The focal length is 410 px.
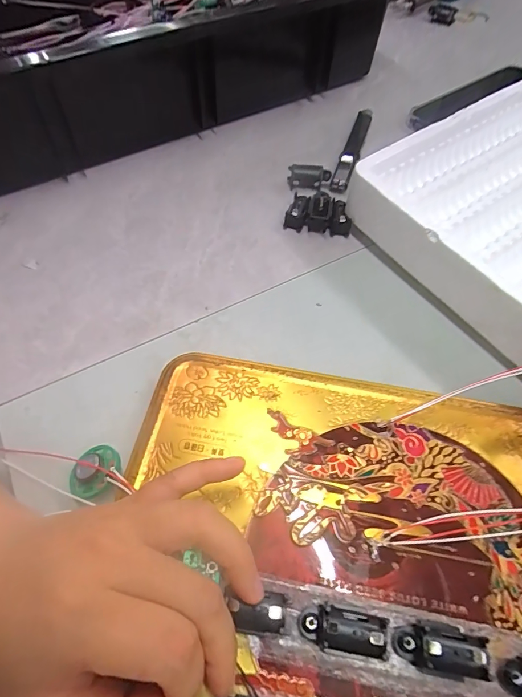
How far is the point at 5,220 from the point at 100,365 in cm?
17.1

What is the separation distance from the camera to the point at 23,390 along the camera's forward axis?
0.811 feet

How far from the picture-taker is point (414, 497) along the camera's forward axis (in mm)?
204

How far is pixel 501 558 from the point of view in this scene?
0.625ft

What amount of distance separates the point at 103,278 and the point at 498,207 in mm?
294

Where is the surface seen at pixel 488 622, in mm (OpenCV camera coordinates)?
(98, 119, 177)

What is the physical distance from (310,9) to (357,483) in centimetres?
37.5

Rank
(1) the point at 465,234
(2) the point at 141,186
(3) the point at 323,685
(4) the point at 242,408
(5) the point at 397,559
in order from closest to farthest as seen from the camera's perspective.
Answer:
1. (3) the point at 323,685
2. (5) the point at 397,559
3. (4) the point at 242,408
4. (1) the point at 465,234
5. (2) the point at 141,186

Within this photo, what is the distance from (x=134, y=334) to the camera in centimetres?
26.9

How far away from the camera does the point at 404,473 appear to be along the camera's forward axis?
0.691 ft

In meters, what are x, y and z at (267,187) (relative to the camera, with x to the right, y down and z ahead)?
(0.006, -0.138, 0.351)

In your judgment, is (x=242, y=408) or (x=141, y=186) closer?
(x=242, y=408)

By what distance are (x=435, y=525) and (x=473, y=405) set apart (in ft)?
0.244

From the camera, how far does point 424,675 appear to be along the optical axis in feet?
0.552

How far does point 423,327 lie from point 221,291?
0.144 m

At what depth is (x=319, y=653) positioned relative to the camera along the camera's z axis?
0.558ft

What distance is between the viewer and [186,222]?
0.324m

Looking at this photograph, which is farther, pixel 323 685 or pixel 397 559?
pixel 397 559

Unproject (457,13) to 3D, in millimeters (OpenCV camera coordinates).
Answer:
(248, -422, 515)

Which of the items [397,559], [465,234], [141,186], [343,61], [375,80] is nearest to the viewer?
[397,559]

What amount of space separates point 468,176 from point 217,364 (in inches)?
9.28

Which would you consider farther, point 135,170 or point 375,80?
point 375,80

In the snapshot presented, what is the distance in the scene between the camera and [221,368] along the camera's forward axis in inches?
9.55
